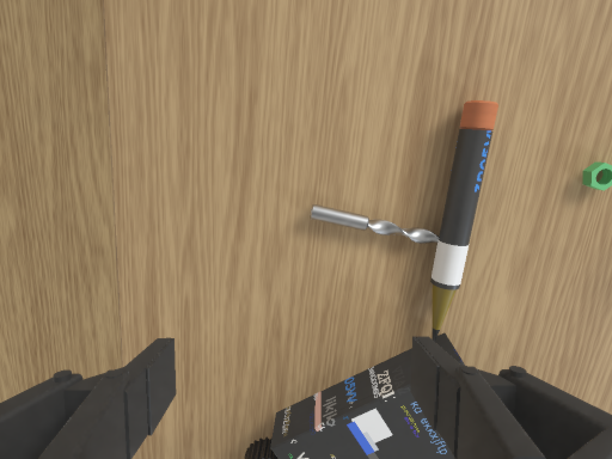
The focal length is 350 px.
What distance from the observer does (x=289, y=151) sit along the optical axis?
0.195 meters

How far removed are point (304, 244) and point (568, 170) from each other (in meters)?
0.149

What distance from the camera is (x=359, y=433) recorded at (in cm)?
20.5

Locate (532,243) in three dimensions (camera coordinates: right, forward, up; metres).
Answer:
(0.129, 0.202, -0.008)

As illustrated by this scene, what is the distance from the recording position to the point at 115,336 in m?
0.962

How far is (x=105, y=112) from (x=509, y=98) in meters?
0.868

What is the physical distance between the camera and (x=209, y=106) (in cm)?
19.0

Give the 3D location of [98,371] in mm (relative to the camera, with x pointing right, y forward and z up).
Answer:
(-580, 992, -396)

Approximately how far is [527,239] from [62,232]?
1.009 m

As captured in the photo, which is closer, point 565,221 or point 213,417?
point 565,221

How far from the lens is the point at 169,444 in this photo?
0.817ft

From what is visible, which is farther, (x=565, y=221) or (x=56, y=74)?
(x=56, y=74)

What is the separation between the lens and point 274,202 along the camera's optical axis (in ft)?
0.663

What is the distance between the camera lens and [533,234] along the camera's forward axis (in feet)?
0.658

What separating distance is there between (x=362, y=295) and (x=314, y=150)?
9.1 cm

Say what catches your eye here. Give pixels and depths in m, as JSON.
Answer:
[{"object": "marker", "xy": [460, 204], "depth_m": 0.183}, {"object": "nut", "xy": [592, 176], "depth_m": 0.185}]

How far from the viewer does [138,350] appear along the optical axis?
9.09 inches
